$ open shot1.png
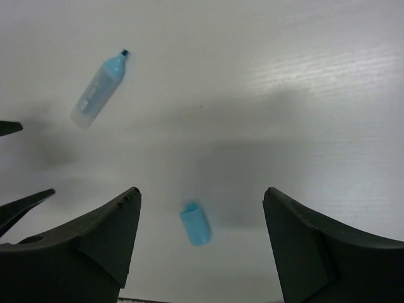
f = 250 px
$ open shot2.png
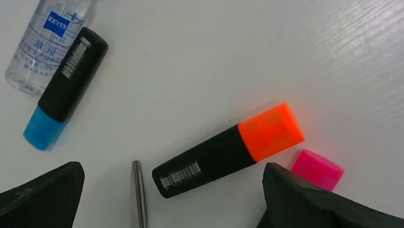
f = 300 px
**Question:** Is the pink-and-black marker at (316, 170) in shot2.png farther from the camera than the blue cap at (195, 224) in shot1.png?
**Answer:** no

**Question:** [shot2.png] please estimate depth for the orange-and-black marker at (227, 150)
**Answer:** 18.8 centimeters

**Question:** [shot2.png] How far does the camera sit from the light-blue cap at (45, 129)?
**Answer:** 24.1 centimeters

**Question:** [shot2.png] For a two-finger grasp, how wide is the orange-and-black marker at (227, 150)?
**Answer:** 2.6 centimeters

